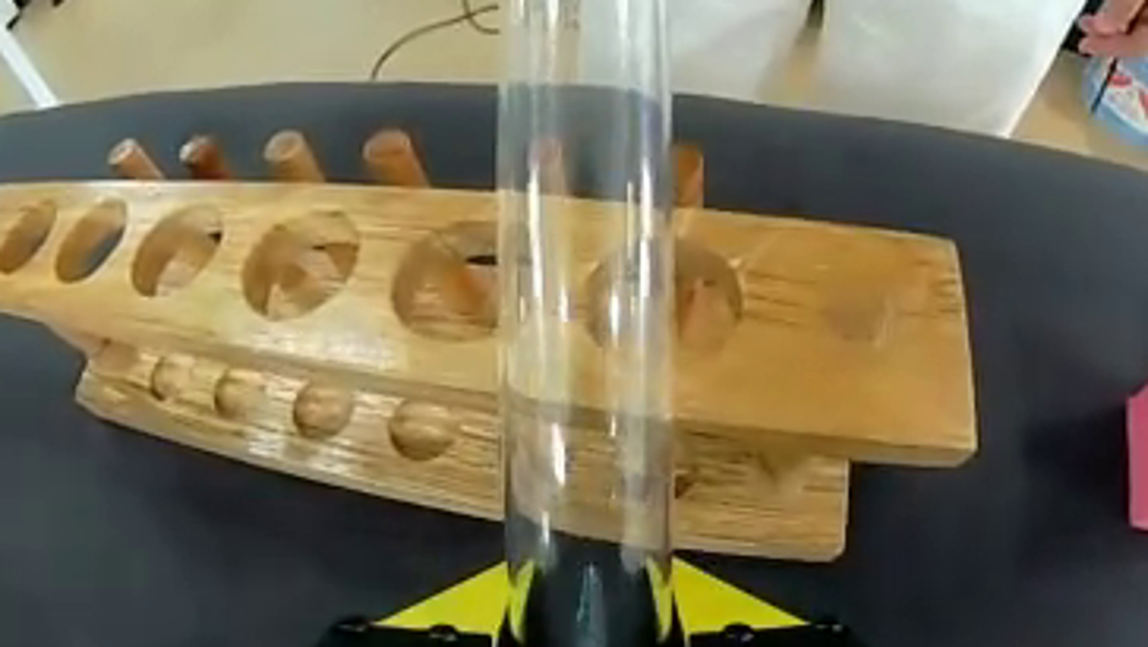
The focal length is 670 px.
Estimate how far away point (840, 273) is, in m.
0.09
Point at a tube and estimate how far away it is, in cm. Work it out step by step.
Location: (585, 102)
Edges: (503, 427), (670, 427)
Size in the image = 670 − 503 = 167 px
Physical size ≈ 2.2 cm
Distance = focal length × physical size / size in the image = 670 × 2.2 / 167 = 8.8 cm
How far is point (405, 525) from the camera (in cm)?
16.2
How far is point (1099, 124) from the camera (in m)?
1.21
